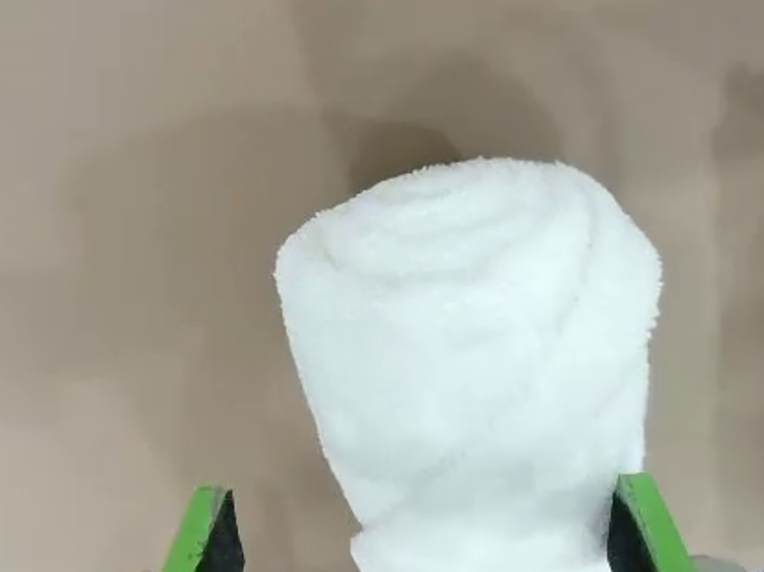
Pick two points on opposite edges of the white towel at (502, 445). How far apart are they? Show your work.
Physical size ≈ 7.2 cm
Edges: (319, 436), (642, 453)
Size in pixels = sqrt((642 - 319)^2 + (453 - 436)^2) = 323 px
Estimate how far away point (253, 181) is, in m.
0.169
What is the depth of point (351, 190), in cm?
17.6
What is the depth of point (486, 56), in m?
0.171
